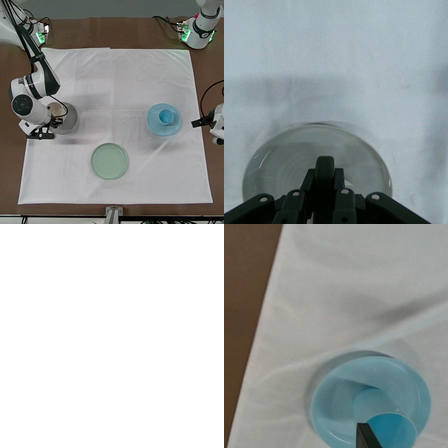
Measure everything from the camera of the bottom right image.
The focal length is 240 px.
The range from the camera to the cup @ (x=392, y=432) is 33 cm.
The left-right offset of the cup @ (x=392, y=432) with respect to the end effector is 14 cm right.
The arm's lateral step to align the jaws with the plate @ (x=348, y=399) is 9 cm right.
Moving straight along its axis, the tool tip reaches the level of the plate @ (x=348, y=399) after 21 cm.
